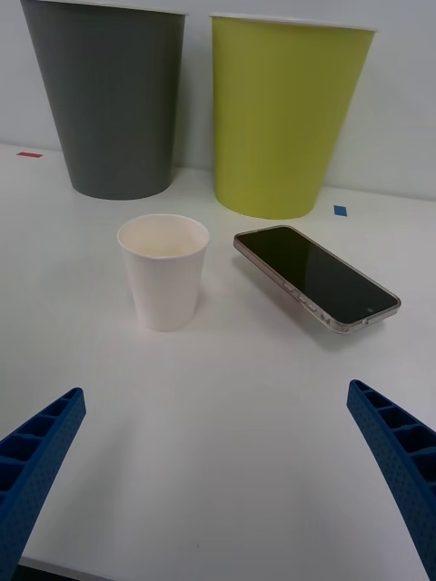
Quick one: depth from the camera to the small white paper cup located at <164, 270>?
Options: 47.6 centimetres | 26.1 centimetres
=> 26.1 centimetres
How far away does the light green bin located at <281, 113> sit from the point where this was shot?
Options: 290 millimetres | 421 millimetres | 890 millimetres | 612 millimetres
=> 421 millimetres
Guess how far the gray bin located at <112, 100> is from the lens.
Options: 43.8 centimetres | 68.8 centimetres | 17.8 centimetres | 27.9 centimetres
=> 43.8 centimetres
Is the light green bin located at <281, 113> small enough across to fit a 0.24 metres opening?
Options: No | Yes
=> Yes
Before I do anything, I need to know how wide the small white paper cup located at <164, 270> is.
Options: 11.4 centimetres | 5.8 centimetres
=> 5.8 centimetres
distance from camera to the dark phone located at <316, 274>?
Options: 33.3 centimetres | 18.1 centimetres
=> 33.3 centimetres
